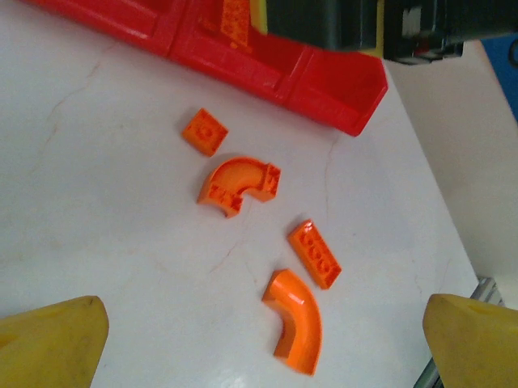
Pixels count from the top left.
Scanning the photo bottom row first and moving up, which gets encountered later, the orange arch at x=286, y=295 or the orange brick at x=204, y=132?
the orange brick
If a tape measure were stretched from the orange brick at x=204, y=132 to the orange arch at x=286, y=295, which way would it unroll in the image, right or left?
right
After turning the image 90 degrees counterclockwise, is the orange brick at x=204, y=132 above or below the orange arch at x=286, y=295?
below
